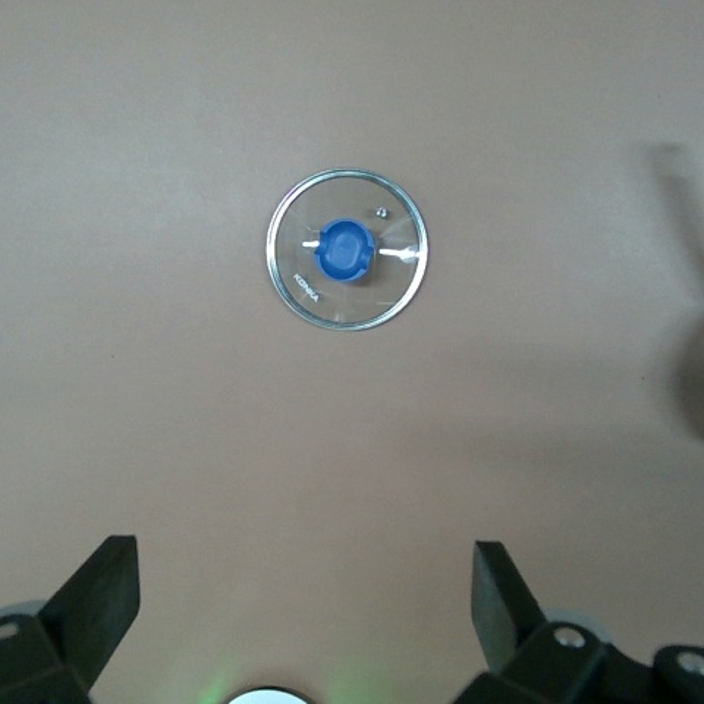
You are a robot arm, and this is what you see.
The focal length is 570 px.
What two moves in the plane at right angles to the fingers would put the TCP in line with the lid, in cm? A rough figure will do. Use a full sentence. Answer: Lining up the fingers on the lid means moving them 2 centimeters to the right and 13 centimeters up.
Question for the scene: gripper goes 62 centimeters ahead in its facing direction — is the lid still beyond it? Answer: No
